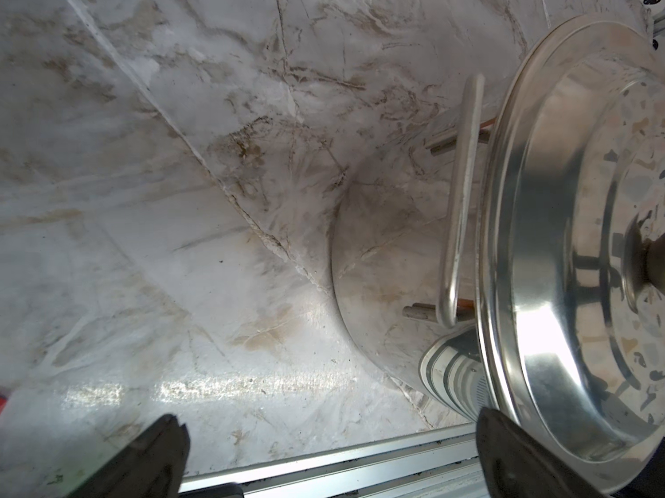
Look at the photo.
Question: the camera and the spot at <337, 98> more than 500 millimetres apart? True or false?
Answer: False.

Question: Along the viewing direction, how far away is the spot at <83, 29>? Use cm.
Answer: 19.6 centimetres.

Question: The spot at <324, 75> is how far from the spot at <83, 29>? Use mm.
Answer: 172 millimetres.

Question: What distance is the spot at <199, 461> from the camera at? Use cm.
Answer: 22.6 centimetres.

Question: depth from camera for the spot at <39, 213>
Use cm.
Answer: 18.5 centimetres.

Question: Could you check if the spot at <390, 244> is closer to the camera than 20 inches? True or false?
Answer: True.

